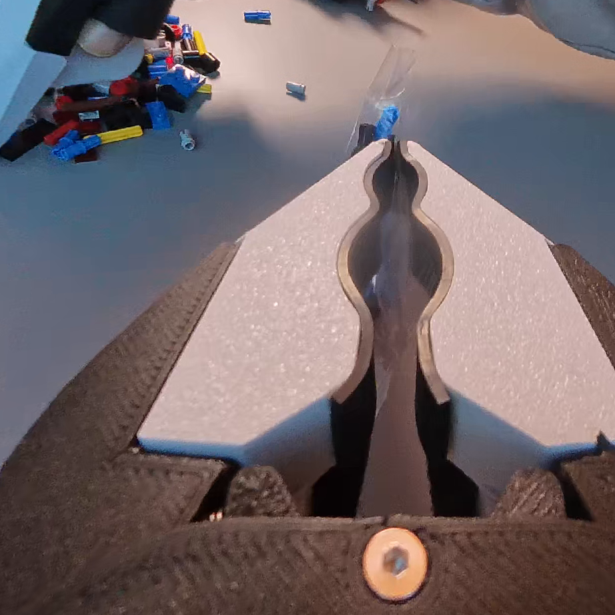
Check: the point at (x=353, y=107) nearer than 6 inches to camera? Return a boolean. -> false
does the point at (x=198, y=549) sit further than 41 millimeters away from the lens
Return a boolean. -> true
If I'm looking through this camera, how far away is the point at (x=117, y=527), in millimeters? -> about 67 millimeters
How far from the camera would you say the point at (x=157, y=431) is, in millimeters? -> about 74 millimeters
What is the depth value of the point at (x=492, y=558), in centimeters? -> about 5.4 centimeters
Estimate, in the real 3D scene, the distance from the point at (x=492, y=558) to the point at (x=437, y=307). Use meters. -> about 0.037 meters
